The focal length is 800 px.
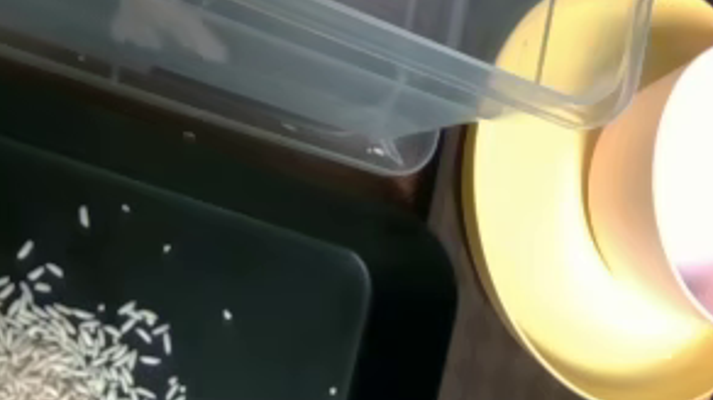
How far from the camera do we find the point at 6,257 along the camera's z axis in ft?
0.764

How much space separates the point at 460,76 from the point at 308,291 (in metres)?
0.112

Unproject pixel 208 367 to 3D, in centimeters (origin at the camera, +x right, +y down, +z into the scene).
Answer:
(-5.0, 5.7, 26.2)

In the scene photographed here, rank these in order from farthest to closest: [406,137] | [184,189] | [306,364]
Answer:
[406,137], [306,364], [184,189]

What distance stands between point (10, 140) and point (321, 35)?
11.1cm

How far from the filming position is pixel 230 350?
266mm

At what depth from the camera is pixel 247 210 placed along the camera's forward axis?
0.271m

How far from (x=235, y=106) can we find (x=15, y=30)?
0.073 m

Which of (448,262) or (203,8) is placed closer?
(203,8)

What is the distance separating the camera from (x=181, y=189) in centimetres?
26.0

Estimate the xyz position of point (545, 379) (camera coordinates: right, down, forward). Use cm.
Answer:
(7.8, 7.5, 33.3)

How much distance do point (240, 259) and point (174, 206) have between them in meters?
0.030

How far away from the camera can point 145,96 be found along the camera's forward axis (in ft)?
0.823

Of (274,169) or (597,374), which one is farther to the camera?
(597,374)

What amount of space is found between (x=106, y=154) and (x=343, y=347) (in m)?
0.109

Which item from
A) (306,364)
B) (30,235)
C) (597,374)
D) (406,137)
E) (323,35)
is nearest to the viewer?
(323,35)

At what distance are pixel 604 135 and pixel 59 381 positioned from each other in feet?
0.740

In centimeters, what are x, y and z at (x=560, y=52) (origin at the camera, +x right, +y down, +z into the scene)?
(5.9, -4.3, 24.3)

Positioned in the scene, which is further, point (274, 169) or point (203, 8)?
point (274, 169)

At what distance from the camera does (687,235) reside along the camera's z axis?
1.232 feet

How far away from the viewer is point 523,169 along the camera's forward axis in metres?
0.317

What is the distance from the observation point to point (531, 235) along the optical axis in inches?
12.56

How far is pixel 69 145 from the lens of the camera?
0.240 m
